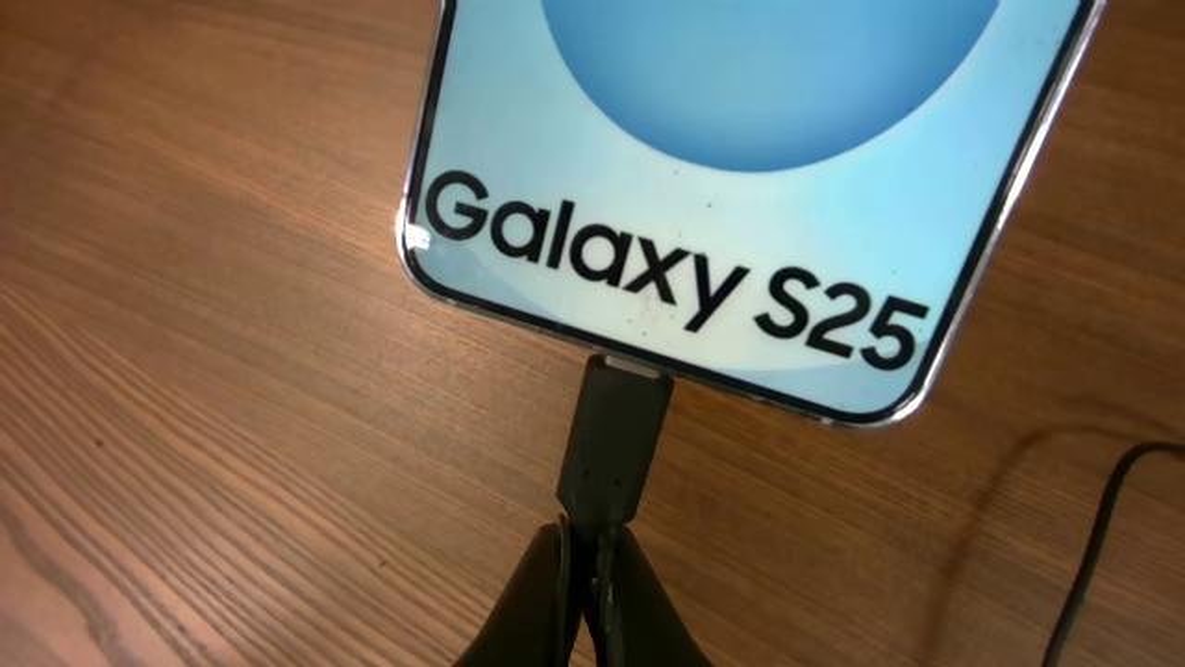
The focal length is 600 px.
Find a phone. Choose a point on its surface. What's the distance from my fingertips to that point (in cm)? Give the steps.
Where the fingertips would meet: pixel (585, 552), depth ≈ 9.5 cm
Phone: pixel (717, 175), depth ≈ 7.1 cm
Forward = object depth - fingertip depth = 7.1 - 9.5 = -2.4 cm
Right of the fingertips ≈ 1.6 cm
Down from the fingertips ≈ -5.3 cm
Distance = √(forward² + right² + down²) = √((-2.4)² + 1.6² + (-5.3)²) = 6.0 cm
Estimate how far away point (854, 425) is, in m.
0.076
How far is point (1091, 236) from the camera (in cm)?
29.2
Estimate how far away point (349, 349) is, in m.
0.344
